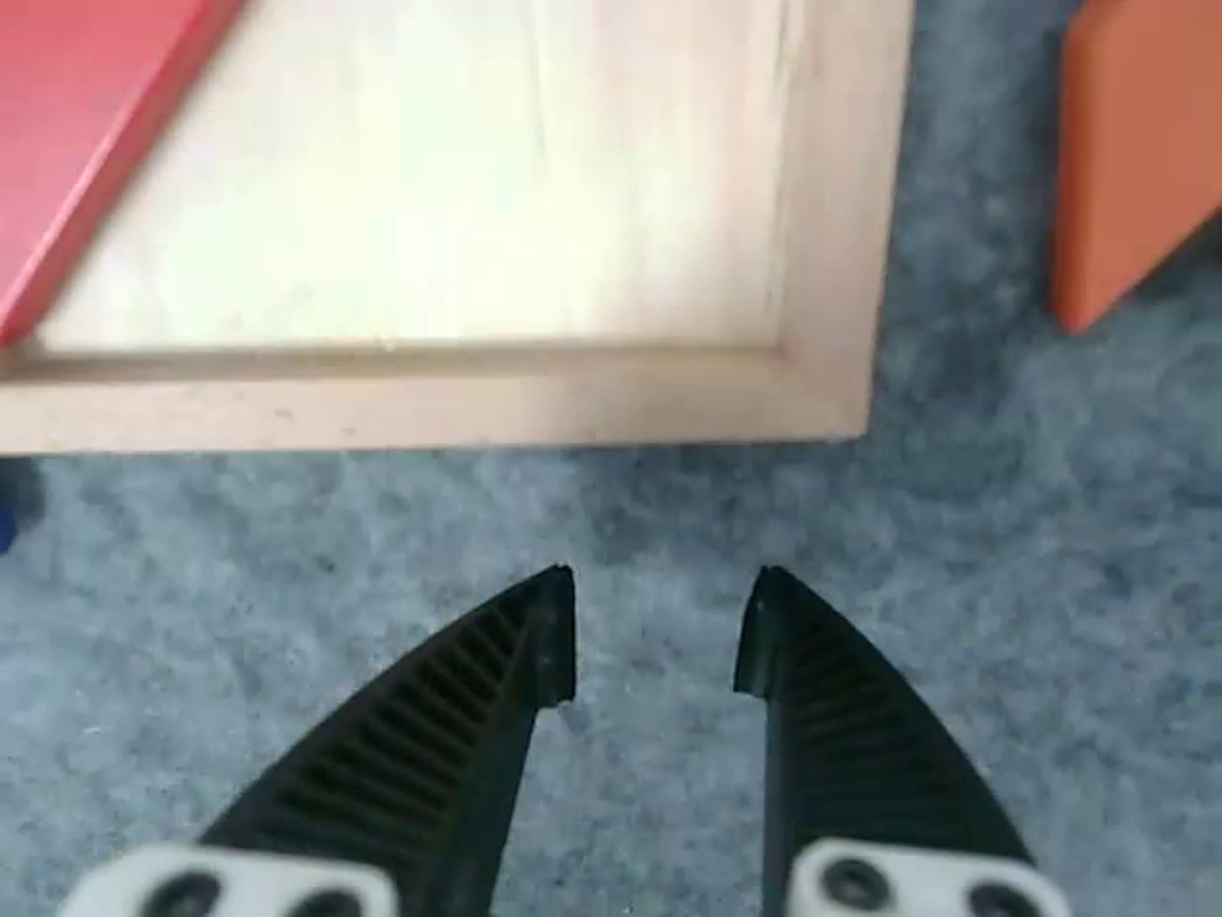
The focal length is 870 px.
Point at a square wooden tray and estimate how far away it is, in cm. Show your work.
Location: (417, 220)
Endpoints: (105, 226), (888, 226)
Span in the image = 888 - 105 = 783 px
Actual span ≈ 10.3 cm
Distance from the camera = focal length * actual span / span in the image = 870 * 10.3 / 783 = 11.4 cm
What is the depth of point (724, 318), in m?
0.122
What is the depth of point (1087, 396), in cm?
12.5
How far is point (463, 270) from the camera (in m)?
0.119
